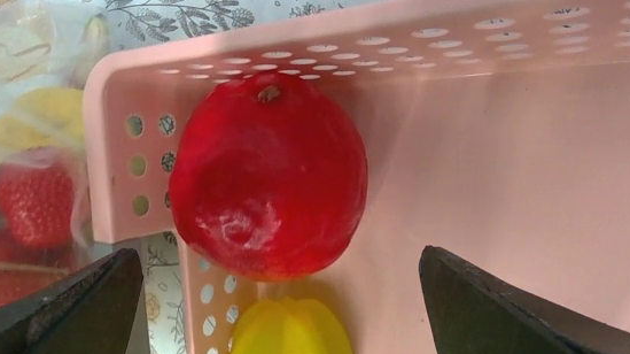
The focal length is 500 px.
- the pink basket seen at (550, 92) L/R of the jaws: right
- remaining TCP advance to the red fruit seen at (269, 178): 2 cm
